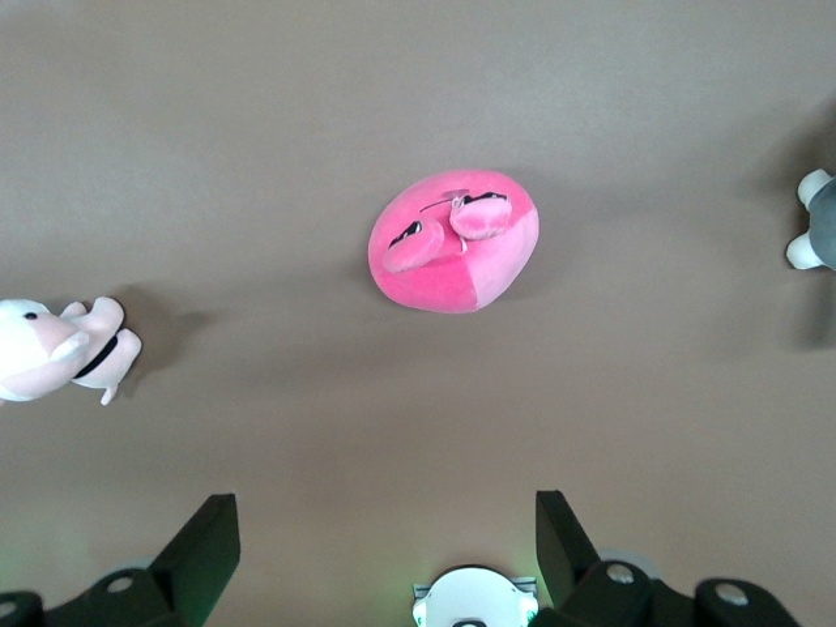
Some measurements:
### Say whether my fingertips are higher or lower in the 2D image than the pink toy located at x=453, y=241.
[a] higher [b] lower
b

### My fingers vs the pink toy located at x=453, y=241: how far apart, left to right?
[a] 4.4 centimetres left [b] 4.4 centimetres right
b

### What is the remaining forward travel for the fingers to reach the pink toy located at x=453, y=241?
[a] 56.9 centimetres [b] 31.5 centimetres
b

